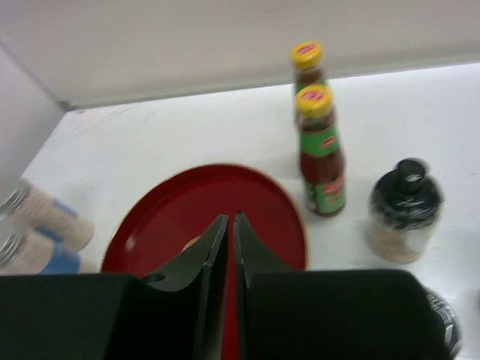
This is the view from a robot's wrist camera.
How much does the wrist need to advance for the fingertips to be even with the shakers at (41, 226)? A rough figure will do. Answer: about 15 cm
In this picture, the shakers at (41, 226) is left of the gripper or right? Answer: left
